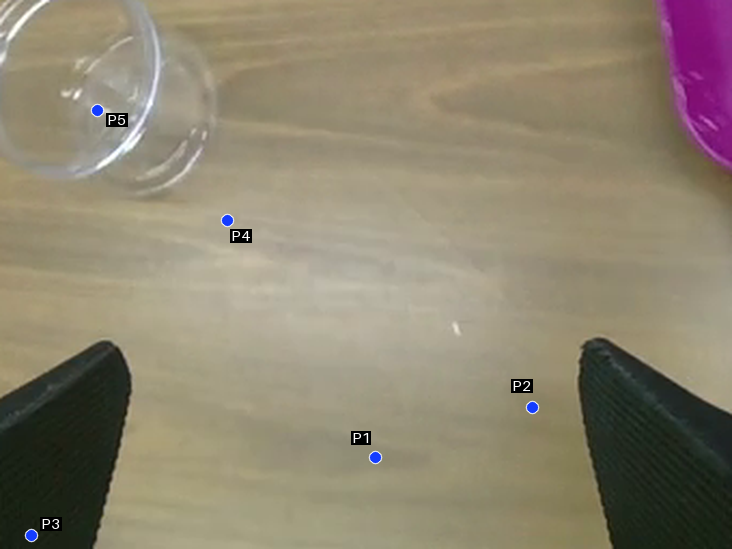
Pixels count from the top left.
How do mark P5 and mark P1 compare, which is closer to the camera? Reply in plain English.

Weighing mark P5 against mark P1 for camera distance, the nearer is mark P1.

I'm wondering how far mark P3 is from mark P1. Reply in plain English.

The Euclidean distance from mark P1 to mark P3 measures 239 millimeters.

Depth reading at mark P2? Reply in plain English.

Seen from the camera, mark P2 lies at a depth of 325 millimeters.

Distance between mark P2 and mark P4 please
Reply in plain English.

From mark P2 to mark P4 it is 154 millimeters.

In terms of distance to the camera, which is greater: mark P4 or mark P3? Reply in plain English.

When mark P4 and mark P3 are compared by camera distance, the farther is mark P4.

